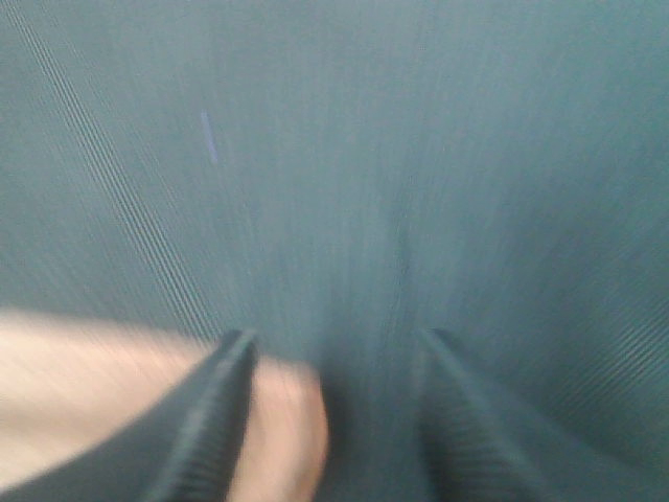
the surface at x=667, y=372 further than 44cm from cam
no

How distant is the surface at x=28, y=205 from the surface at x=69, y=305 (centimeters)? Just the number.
5.5

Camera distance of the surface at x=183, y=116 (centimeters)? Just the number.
25.4

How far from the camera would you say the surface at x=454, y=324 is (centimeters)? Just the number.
20.2

